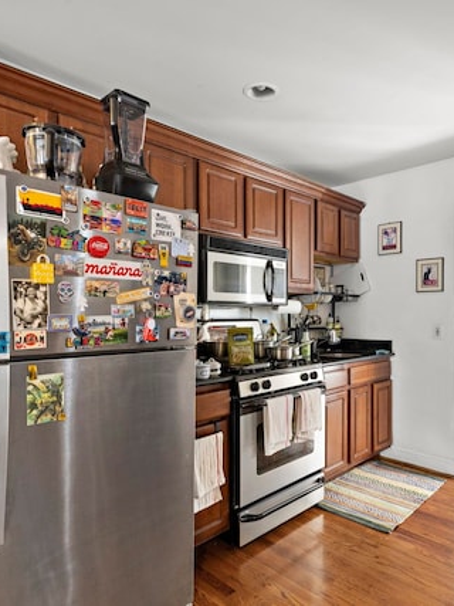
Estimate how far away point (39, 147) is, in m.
1.615
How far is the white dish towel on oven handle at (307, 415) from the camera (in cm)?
272.5
